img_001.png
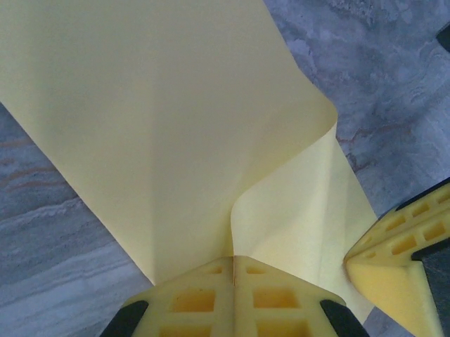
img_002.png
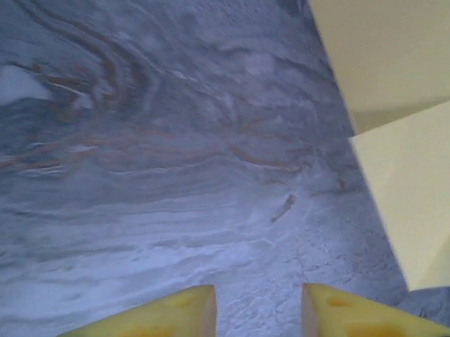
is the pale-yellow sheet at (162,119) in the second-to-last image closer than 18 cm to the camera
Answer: yes
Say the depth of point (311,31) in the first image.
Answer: 12.4 cm
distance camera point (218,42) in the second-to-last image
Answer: 10.2 cm
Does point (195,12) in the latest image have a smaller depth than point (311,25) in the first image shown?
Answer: no
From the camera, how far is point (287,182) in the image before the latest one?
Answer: 11.4 cm
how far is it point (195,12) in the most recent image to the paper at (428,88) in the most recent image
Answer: 13.7 cm
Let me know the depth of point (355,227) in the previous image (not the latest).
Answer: 13.2 cm
